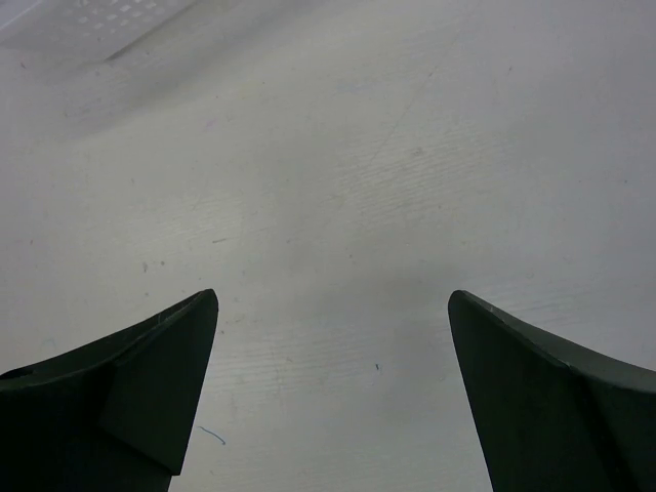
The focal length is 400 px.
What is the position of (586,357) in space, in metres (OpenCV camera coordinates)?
(0.054, 0.022, 0.085)

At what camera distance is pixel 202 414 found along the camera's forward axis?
29.8 cm

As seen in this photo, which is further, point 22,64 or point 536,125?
point 22,64

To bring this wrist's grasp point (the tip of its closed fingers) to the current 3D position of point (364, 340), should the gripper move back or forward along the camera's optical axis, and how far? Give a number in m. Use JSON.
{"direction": "forward", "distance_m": 0.125}

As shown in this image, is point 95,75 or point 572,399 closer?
point 572,399

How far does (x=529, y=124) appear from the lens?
24.9cm

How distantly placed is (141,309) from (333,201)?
166 mm

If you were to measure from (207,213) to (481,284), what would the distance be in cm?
19.4

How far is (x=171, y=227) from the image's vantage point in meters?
0.29

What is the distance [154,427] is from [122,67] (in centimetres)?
29.0

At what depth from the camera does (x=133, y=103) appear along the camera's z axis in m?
0.29

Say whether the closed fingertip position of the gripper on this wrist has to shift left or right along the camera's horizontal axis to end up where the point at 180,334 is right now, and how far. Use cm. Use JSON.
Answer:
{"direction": "left", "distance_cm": 4.3}

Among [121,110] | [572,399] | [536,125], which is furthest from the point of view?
[121,110]

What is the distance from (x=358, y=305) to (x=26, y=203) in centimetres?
27.4

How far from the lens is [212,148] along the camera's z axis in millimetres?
286

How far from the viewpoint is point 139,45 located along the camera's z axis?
292mm

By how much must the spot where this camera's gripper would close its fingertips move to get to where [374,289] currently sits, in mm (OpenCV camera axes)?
(27, 7, 122)

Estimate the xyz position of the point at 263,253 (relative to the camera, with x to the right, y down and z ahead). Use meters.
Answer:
(-0.051, 0.001, 0.284)

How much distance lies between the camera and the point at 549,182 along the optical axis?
0.817 feet

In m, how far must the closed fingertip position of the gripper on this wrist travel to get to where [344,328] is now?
0.13

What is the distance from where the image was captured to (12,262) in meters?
0.32

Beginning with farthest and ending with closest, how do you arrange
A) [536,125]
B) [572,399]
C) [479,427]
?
[536,125], [479,427], [572,399]

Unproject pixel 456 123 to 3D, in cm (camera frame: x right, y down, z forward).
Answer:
(7.7, -8.2, 25.7)

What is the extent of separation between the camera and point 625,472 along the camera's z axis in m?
0.06

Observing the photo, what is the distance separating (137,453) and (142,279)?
234mm

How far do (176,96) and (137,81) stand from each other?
0.111ft

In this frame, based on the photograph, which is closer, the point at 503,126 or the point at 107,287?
the point at 503,126
